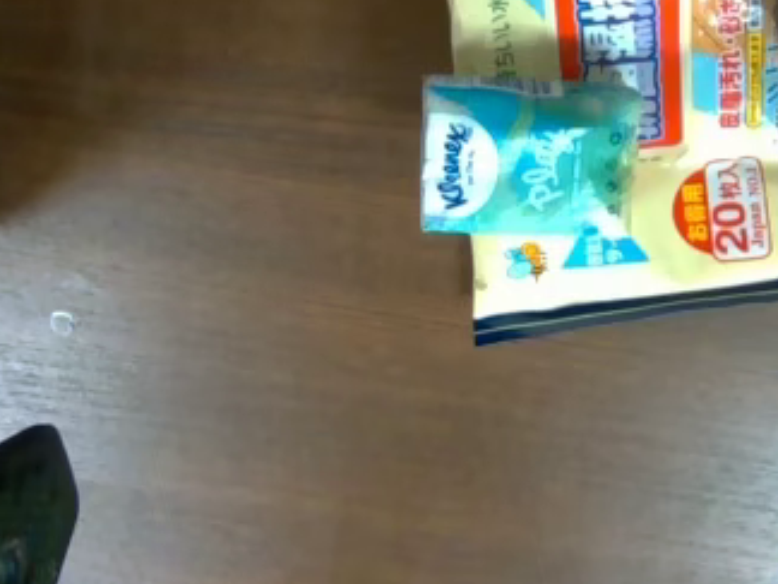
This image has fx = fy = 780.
<question>Estimate the small teal-green plastic packet at (531, 142)'s real width, not how big it looks in the image. In cm, please.</question>
<answer>About 7.2cm</answer>
